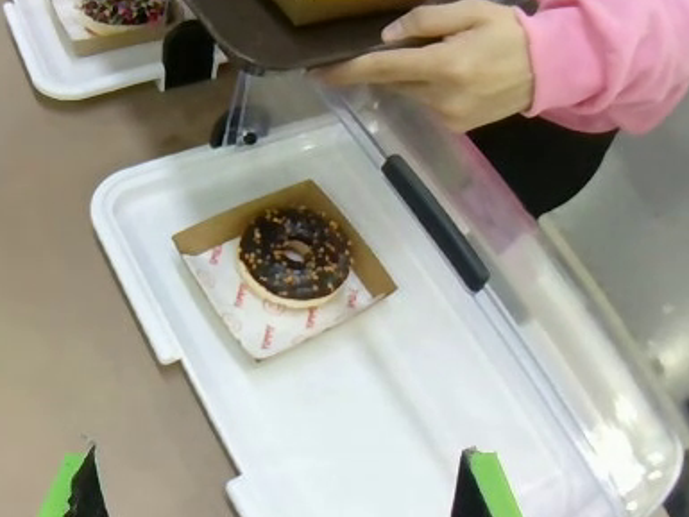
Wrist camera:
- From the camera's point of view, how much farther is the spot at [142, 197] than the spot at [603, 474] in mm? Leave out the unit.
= 223
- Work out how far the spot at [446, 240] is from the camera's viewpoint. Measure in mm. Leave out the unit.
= 353
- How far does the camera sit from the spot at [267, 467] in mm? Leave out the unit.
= 448
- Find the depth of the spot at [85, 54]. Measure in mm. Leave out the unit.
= 610
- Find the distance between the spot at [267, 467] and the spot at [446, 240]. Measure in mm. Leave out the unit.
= 217
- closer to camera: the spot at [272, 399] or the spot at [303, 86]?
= spot at [272, 399]
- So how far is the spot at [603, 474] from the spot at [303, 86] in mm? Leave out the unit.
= 508
